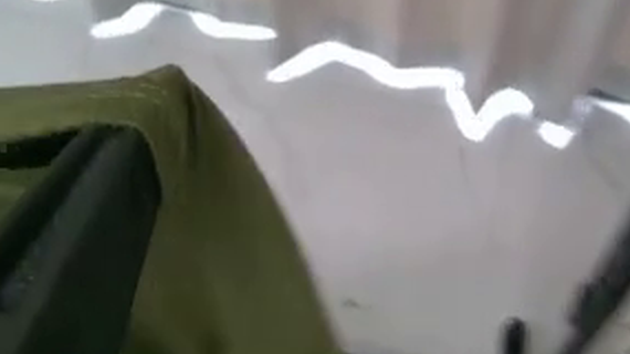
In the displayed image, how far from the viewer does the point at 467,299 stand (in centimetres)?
121.8

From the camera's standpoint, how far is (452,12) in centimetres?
131.4

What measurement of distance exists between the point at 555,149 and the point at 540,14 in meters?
0.309

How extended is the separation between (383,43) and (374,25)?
46mm

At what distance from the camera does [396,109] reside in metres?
1.444

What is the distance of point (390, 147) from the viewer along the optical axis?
1394mm

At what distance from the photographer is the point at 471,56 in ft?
4.339

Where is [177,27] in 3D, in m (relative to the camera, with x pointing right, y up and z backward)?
(-0.294, 0.326, -1.570)

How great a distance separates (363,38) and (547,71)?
0.384 meters

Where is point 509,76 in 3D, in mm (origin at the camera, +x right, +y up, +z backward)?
(370, 193, -1327)

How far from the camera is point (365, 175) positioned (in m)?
1.359

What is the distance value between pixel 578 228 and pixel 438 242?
266 millimetres

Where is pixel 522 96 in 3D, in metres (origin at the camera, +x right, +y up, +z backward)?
(0.412, 0.161, -1.384)

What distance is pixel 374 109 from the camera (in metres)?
1.445

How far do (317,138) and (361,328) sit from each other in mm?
394

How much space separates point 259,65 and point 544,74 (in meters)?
0.588

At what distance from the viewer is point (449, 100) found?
144.4 centimetres

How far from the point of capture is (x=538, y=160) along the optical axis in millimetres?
1366
